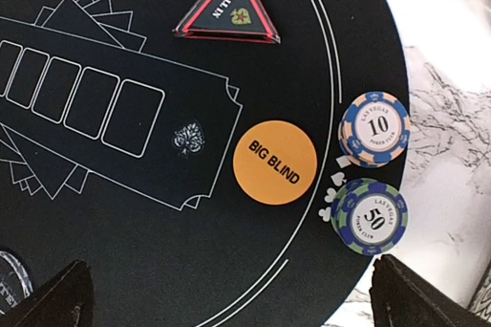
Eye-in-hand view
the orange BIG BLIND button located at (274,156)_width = 49 millimetres
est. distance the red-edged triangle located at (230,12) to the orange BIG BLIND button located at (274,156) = 96 millimetres
